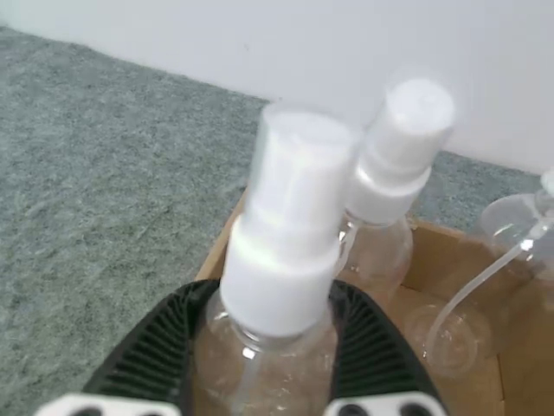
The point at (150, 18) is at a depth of 337 millimeters.
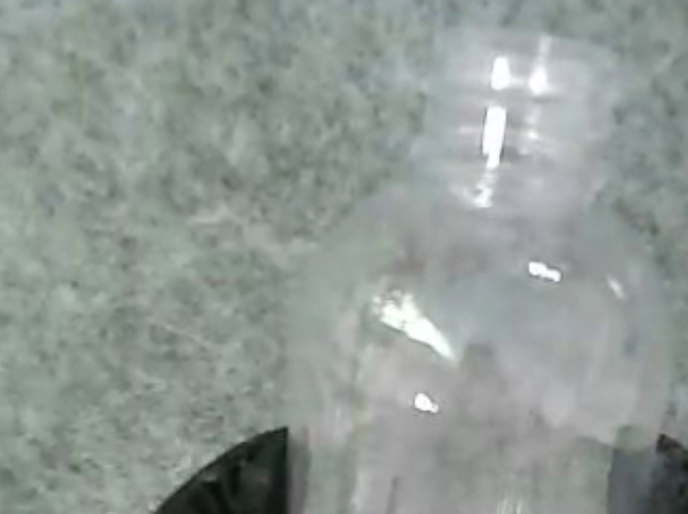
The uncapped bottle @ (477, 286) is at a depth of 114 millimeters.
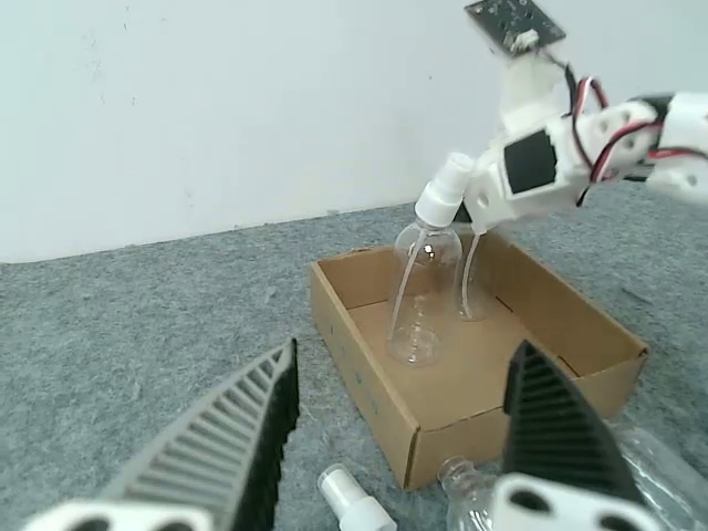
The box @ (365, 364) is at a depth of 276 millimeters.
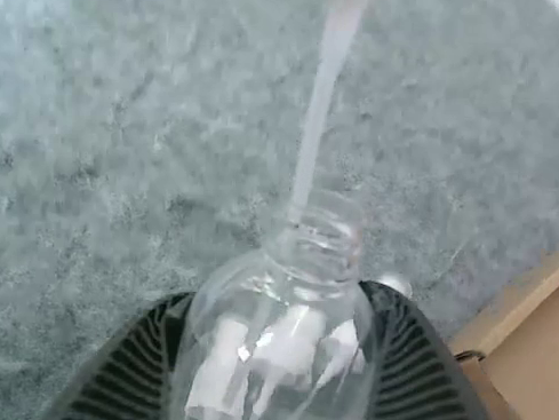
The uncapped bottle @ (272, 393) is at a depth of 117 millimeters.
